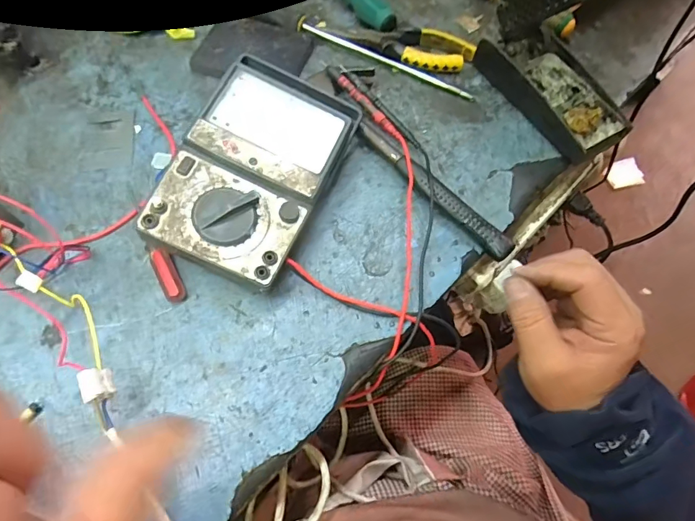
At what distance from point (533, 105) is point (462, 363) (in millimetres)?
364

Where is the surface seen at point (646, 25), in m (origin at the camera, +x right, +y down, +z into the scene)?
(0.362, -0.285, 0.535)

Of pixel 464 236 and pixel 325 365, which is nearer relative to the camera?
pixel 325 365

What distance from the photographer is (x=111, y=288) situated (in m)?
0.355

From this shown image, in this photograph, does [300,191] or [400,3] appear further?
[400,3]

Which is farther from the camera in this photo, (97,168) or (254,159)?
(97,168)

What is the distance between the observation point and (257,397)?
324 mm

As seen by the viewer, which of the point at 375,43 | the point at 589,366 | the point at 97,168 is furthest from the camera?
the point at 375,43

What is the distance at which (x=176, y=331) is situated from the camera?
1.125ft

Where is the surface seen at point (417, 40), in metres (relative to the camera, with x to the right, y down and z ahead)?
(0.078, -0.244, 0.488)

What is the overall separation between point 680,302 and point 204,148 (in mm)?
1478

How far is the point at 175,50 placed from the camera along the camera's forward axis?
0.471 m

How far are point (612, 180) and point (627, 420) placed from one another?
1407 mm

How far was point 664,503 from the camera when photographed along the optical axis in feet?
0.977

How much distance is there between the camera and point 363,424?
0.576 m

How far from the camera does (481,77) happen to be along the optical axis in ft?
1.537

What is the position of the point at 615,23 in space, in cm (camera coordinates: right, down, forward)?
(32.2, -28.5, 53.1)

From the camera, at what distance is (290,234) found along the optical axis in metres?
0.341

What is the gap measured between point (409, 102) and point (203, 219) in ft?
0.815

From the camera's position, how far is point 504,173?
0.417m

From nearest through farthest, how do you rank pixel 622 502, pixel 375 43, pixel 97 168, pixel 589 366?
pixel 589 366
pixel 622 502
pixel 97 168
pixel 375 43

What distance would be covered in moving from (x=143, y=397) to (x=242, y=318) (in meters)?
0.089

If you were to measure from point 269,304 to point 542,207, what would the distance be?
0.943 ft
